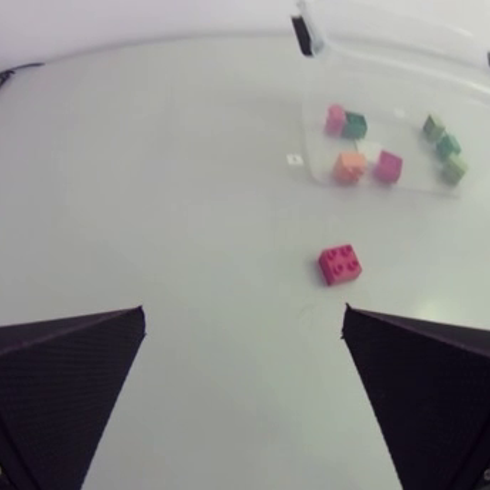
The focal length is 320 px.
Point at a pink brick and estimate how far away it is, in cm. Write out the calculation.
Position in the image: (339, 265)
Endpoints: (334, 248), (345, 280)
Span in the image = sqrt((345 - 334)**2 + (280 - 248)**2) = 34 px
Real span ~ 3.3 cm
Depth = focal length * real span / span in the image = 320 * 3.3 / 34 = 31.1 cm
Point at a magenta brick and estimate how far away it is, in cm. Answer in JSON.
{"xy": [336, 113], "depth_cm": 27.6}
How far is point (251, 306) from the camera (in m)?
0.29
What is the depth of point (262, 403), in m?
0.24
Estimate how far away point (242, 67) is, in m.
0.51
